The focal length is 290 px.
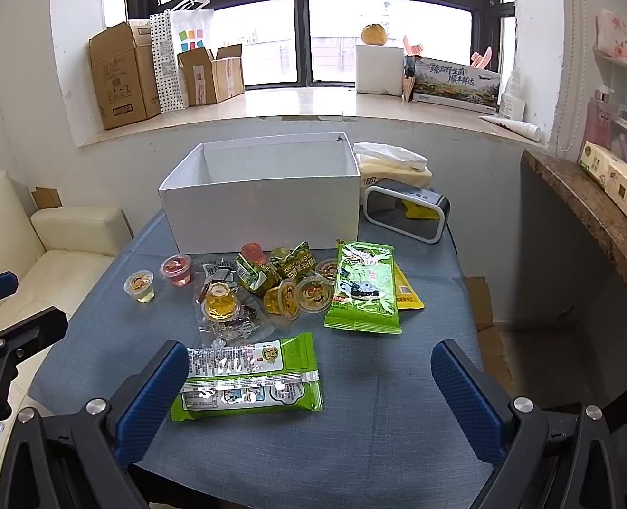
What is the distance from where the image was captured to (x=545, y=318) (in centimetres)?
90.0

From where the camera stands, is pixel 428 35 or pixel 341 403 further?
pixel 428 35

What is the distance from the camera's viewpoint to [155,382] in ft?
0.257

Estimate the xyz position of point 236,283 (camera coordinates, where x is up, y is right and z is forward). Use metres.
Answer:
(-0.040, -0.105, 0.388)

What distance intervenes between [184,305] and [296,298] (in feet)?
0.506

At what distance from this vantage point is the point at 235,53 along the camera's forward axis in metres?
0.911

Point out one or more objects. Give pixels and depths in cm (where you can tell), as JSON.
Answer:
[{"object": "stone counter", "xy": [598, 225]}, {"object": "small black speaker", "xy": [408, 213], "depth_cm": 51.0}, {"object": "tissue pack", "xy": [391, 159], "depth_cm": 46.9}, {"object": "blue table", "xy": [384, 406], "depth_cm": 25.2}, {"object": "white open box", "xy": [265, 206], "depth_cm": 39.1}]

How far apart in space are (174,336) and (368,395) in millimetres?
236

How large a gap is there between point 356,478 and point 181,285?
333 millimetres

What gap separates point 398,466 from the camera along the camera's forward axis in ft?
0.666

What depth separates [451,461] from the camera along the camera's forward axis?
19.8 centimetres

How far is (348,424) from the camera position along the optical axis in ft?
0.790

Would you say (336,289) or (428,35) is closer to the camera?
(336,289)

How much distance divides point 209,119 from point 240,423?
2.269 feet

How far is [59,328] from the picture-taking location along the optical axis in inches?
4.41

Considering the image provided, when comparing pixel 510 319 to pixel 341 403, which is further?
pixel 510 319

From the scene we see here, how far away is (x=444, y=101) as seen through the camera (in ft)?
2.569

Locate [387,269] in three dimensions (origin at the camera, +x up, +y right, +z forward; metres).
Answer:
(-0.018, 0.089, 0.344)
